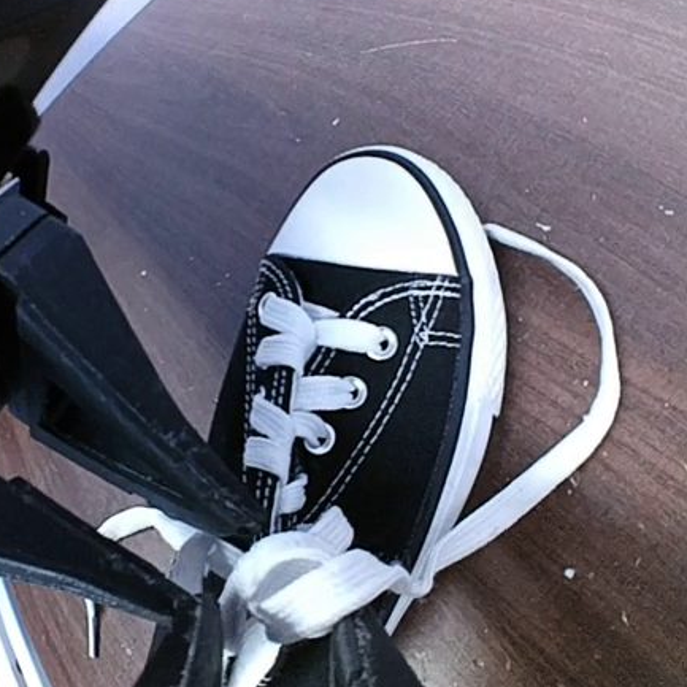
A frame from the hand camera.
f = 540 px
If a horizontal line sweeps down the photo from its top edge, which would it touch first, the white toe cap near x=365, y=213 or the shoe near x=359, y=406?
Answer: the white toe cap
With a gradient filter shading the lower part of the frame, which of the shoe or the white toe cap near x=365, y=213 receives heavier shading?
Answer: the shoe
